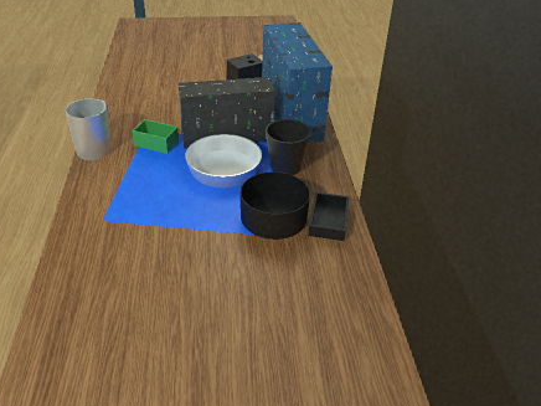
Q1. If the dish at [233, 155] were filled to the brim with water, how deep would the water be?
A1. approx. 29 mm

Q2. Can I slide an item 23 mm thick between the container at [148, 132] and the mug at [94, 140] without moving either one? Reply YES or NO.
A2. YES

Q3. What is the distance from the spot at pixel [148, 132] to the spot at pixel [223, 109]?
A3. approx. 171 mm

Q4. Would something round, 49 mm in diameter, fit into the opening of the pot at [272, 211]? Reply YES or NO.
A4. YES

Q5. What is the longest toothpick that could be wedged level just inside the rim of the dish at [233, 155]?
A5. approx. 131 mm

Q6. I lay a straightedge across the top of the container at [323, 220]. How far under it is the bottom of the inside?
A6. approx. 17 mm

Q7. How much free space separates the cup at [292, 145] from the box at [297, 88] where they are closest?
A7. approx. 33 mm

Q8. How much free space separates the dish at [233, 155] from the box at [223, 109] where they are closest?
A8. approx. 8 mm

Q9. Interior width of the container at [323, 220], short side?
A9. approx. 48 mm

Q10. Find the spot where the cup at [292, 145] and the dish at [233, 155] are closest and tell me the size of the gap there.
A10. approx. 12 mm

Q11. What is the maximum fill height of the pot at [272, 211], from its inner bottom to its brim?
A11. approx. 49 mm

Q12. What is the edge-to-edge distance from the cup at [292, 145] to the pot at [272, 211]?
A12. approx. 54 mm

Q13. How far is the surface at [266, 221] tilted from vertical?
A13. approx. 1°

